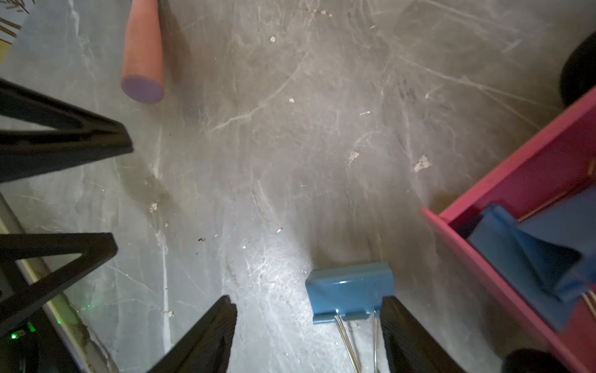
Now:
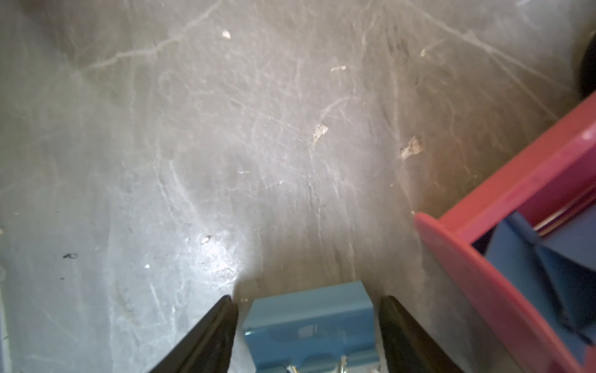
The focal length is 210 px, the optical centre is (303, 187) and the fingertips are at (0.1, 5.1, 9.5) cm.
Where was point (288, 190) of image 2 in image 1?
[332, 197]
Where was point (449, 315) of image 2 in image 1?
[462, 293]
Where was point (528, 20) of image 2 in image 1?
[514, 62]
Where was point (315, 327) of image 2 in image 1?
[353, 290]
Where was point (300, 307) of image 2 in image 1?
[342, 275]
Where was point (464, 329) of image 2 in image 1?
[477, 305]
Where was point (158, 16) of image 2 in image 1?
[252, 94]
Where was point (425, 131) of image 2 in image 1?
[432, 151]
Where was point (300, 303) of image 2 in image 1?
[342, 273]
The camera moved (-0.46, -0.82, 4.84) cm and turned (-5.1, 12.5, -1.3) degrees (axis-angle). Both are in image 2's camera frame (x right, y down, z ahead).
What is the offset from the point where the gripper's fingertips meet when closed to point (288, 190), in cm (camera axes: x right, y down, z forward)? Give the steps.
Match in image 1: (332, 197)
Lens distortion: small
Corrected for the turn = (332, 197) rotated by (5.1, -12.5, 1.3) degrees = (286, 178)
Disparity in y = 178 - 190 = -12 px
Pixels from centre = 178 - 187 = -9 px
Depth = (focal length · move down - pixels from centre · move ahead) / disparity = (210 · (-0.82) - (-9) · 4.84) / (-12) = (-172.2 - (-43.56)) / (-12) = -128.64 / (-12) = 10.7 cm
Right of the camera = (x - centre x) · depth / focal length = (288 - 303) · 10.7 / 210 = -0.8 cm
Down from the camera = (y - centre y) · depth / focal length = (190 - 187) · 10.7 / 210 = 0.2 cm
From the fingertips = (right, down, depth) - fingertips = (-0.8, 0.2, 10.7) - (0.1, 5.1, 9.5) = (-0.9, -4.9, 1.2) cm
If I closed now, would that point be between the fingertips? no
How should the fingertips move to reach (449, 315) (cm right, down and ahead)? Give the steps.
Match in image 1: (462, 293)
Lens distortion: small
Corrected for the turn = (462, 293) rotated by (5.1, -12.5, 1.3) degrees = (393, 262)
Disparity in x = 393 - 449 = -56 px
Pixels from centre = 393 - 303 = 90 px
Depth = (focal length · move right - pixels from centre · move ahead) / disparity = (210 · (-0.46) - 90 · 4.84) / (-56) = (-96.6 - 435.6) / (-56) = -532.2 / (-56) = 9.5 cm
Right of the camera ≈ 6.6 cm
Down from the camera ≈ 5.5 cm
From the fingertips = (right, down, depth) - fingertips = (6.6, 5.5, 9.5) - (0.1, 5.1, 9.5) = (6.5, 0.4, 0.0) cm
If I closed now, would that point be between the fingertips? no
